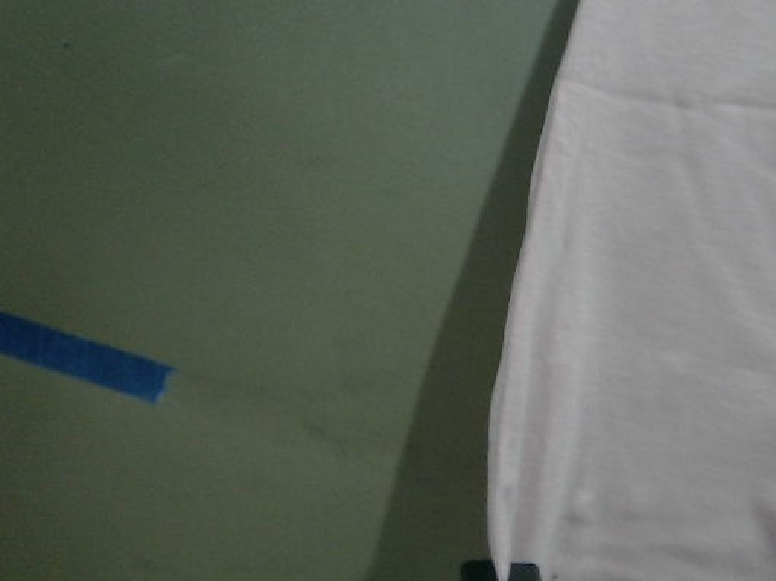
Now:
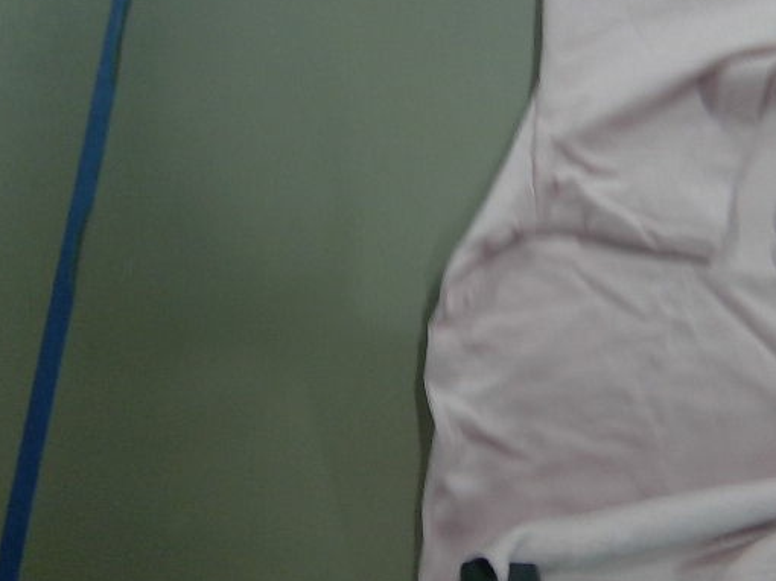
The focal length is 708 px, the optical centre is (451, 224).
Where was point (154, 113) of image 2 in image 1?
out of view
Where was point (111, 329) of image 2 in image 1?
out of view
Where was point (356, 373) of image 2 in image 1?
out of view
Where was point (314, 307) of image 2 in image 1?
out of view
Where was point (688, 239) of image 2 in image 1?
out of view
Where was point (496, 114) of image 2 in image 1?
out of view
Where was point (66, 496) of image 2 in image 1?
out of view
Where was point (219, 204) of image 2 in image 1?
out of view
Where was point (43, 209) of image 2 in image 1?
out of view
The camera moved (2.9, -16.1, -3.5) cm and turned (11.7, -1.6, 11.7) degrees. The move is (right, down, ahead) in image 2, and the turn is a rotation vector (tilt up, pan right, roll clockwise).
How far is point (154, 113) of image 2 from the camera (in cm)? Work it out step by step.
Same point in image 1: out of view, so can't triangulate
Depth ≈ 31.8 cm
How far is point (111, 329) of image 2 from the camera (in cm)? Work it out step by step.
Same point in image 1: out of view, so can't triangulate
Depth ≈ 29.7 cm
